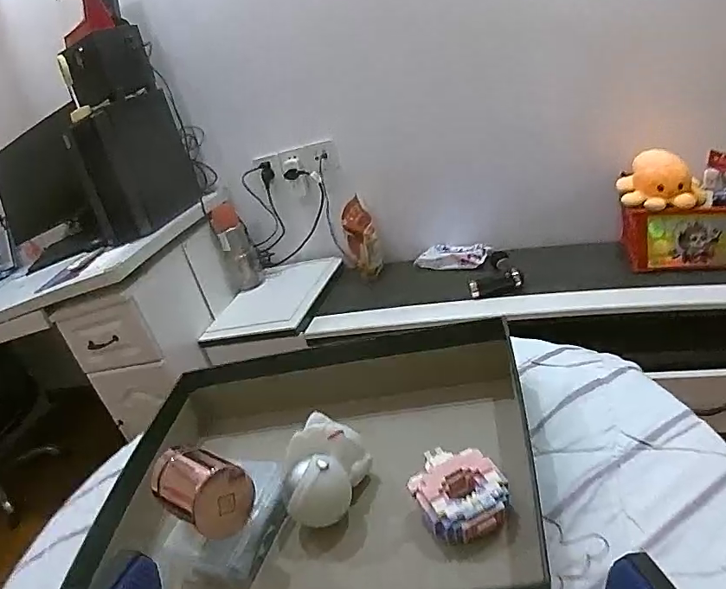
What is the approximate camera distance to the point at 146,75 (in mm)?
1353

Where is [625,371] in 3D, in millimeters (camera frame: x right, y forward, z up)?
(206, 382, -53)

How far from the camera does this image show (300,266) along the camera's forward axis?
1609mm

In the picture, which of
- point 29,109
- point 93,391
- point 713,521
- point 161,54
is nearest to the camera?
point 713,521

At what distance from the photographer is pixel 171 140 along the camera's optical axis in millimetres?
1432

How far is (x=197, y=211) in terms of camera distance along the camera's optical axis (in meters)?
1.47

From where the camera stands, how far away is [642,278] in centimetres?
113.5

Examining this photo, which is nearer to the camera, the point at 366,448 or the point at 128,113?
the point at 366,448

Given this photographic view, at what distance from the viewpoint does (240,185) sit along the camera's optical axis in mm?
1569

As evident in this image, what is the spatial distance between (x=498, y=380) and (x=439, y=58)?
111.3 cm

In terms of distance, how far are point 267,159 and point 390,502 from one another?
4.378 feet

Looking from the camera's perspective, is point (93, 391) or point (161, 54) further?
point (93, 391)

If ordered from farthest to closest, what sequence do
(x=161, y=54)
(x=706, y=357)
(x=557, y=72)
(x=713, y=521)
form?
(x=161, y=54) > (x=557, y=72) > (x=706, y=357) > (x=713, y=521)

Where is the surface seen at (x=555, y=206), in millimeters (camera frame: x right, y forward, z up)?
(513, 1374, 255)

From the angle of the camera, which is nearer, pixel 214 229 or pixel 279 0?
pixel 279 0

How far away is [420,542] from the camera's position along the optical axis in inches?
11.44

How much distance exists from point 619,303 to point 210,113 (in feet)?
3.99

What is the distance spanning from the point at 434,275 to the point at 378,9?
0.73 metres

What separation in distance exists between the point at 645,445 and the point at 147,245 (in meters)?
1.19

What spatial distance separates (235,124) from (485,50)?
0.72 metres

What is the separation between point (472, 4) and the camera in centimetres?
119.4

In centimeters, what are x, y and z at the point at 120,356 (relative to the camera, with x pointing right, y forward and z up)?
(-61.6, 125.8, -13.6)

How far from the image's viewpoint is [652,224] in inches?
43.40
